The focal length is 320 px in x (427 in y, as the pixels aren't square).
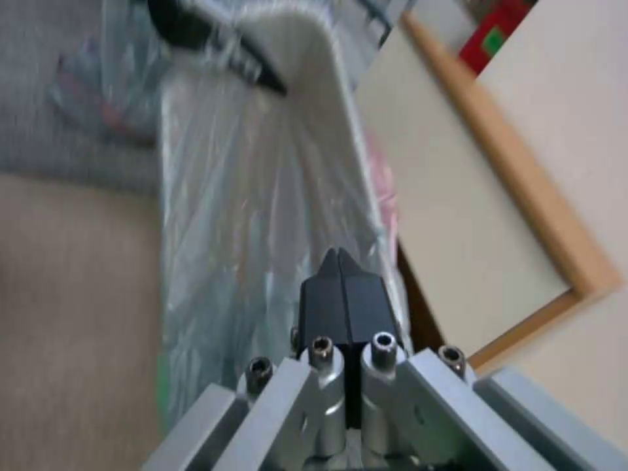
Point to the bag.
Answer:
[248,197]

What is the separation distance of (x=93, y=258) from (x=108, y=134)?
0.655ft

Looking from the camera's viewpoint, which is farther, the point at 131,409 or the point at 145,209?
the point at 145,209

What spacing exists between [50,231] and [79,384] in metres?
0.19

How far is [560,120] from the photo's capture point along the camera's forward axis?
25.55 inches

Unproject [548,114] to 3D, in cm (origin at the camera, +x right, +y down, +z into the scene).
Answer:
(49.3, -19.3, 66.5)

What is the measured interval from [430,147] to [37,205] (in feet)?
1.97

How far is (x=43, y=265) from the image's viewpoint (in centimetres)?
45.6

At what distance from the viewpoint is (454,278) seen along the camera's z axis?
17.76 inches

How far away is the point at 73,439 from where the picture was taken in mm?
391

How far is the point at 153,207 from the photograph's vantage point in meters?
0.61

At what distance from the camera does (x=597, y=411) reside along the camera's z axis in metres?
0.60

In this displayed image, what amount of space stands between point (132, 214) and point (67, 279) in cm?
13.9

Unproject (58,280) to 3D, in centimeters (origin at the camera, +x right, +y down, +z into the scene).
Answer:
(-37.2, 4.9, 46.0)

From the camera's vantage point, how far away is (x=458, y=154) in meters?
0.45

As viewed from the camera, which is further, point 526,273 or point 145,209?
point 145,209

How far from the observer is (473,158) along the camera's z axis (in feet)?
1.41
